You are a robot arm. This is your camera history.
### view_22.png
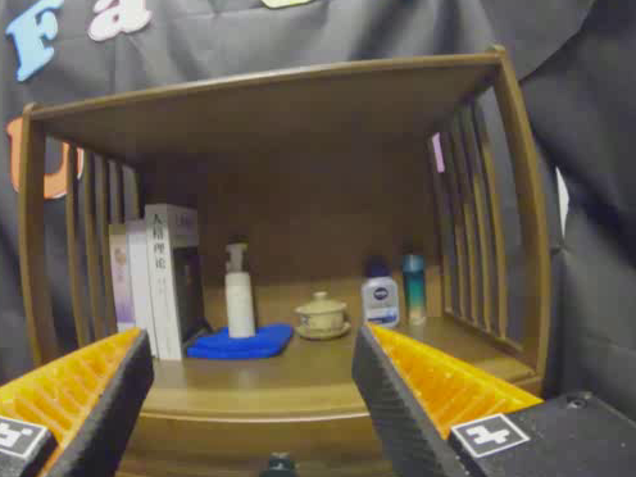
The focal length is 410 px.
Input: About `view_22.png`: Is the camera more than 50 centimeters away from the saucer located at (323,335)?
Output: Yes.
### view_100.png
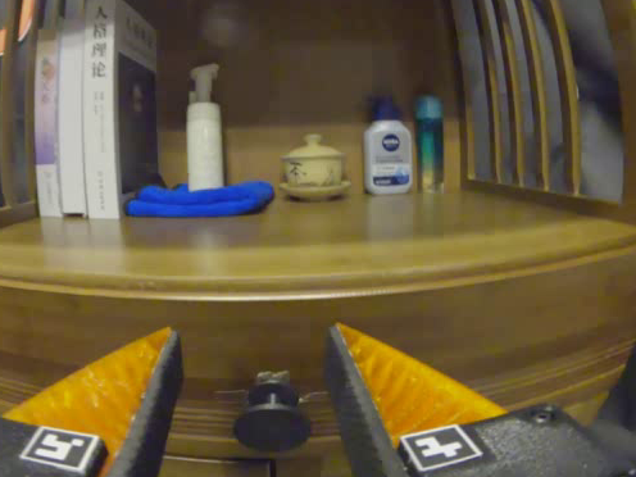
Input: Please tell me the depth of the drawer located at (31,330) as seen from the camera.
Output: 19 centimeters.
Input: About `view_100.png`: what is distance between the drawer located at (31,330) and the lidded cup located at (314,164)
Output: 39 centimeters.
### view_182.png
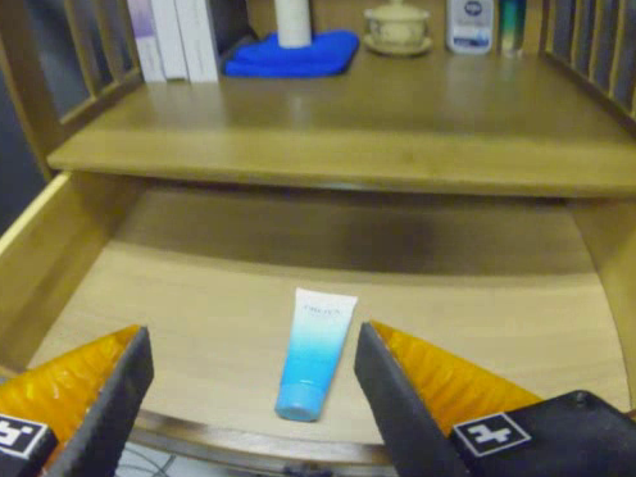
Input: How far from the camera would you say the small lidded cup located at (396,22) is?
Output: 42 centimeters.
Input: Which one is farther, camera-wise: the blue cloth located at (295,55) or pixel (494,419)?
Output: The blue cloth located at (295,55).
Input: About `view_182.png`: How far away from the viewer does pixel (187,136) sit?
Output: 30 centimeters.
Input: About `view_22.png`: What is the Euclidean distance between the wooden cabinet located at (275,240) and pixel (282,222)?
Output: 5 centimeters.
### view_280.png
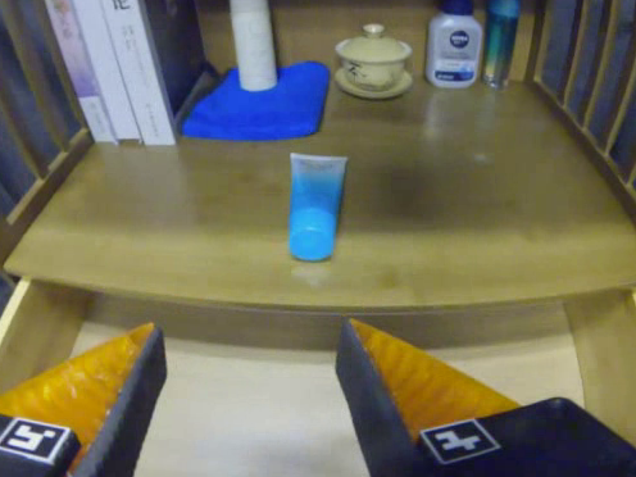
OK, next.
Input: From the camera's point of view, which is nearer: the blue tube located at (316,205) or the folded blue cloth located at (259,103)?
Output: The blue tube.
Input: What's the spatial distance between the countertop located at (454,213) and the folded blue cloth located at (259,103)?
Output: 25 centimeters.
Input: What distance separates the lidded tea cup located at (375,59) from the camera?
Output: 40 centimeters.
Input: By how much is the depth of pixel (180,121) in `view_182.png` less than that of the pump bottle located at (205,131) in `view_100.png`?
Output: 15 centimeters.
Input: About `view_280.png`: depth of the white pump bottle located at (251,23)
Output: 38 centimeters.
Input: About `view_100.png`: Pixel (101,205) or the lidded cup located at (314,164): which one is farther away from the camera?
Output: The lidded cup located at (314,164).
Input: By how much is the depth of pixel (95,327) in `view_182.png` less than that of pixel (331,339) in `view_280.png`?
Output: 7 centimeters.
